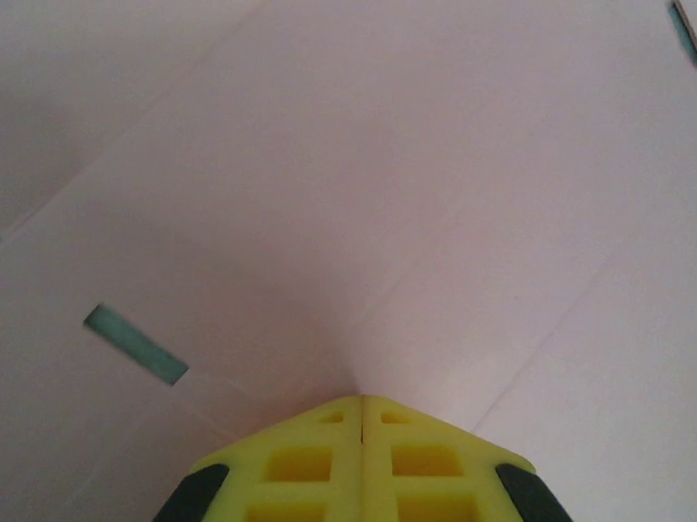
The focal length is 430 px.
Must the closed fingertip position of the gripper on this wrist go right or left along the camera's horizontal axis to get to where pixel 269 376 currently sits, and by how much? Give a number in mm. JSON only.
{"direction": "left", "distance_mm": 19}

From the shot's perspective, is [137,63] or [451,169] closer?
[137,63]

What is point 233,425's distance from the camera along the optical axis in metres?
0.087

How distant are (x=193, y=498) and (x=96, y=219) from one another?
49 mm

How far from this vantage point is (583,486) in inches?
4.79

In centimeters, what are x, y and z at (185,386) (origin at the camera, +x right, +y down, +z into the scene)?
(-3.3, 2.4, 8.3)

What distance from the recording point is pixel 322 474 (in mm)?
71

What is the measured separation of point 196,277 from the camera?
0.264 ft

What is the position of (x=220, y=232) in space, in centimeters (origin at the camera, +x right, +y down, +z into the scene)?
(-2.5, -0.6, 8.1)

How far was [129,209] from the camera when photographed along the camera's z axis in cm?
7.5

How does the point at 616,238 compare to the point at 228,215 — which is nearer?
the point at 228,215

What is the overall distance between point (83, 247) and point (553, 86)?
106mm

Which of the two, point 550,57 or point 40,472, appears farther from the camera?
point 550,57

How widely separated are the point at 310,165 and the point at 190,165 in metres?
0.023

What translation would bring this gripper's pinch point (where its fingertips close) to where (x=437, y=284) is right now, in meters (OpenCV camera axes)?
(0.018, -0.030, 0.005)

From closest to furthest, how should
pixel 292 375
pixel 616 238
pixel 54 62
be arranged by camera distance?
pixel 54 62
pixel 292 375
pixel 616 238

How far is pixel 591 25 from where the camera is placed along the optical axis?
0.102 metres

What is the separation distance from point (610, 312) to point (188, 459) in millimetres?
111

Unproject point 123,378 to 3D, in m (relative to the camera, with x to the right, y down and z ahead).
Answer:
(-0.043, 0.022, 0.079)

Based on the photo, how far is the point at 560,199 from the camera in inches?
4.17

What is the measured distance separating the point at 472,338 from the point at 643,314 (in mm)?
57

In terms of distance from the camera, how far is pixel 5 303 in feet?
0.234

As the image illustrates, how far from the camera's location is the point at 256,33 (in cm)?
7.8

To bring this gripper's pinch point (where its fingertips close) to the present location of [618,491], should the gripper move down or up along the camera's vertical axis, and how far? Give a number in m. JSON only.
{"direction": "down", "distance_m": 0.034}

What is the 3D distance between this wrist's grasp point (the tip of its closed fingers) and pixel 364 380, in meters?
0.009

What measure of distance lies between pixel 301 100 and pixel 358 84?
0.041ft

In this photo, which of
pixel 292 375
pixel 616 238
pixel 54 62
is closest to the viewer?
pixel 54 62
